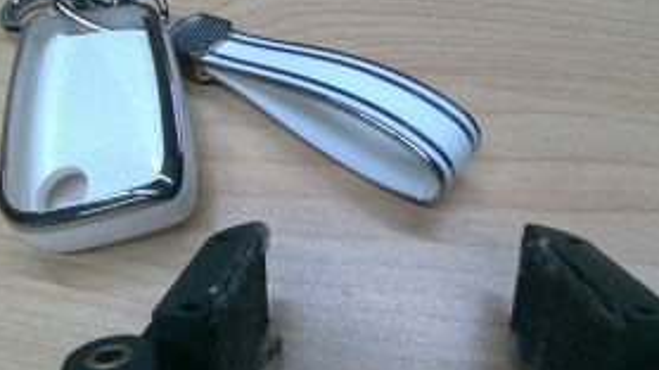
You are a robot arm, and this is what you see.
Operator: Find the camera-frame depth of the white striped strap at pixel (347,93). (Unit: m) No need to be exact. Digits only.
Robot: 0.12
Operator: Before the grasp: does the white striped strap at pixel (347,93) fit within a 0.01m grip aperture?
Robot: no
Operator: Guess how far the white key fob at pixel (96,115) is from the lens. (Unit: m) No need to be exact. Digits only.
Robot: 0.12
